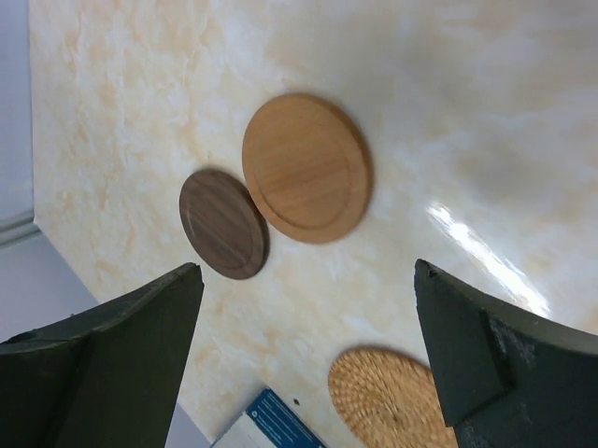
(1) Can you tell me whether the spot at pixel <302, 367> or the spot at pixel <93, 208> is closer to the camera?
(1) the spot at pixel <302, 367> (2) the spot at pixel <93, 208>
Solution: 1
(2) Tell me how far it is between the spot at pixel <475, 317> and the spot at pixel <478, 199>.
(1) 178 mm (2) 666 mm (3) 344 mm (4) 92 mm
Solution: 4
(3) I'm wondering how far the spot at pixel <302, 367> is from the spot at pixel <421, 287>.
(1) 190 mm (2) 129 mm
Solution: 1
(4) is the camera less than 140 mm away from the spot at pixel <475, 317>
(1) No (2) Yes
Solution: 2
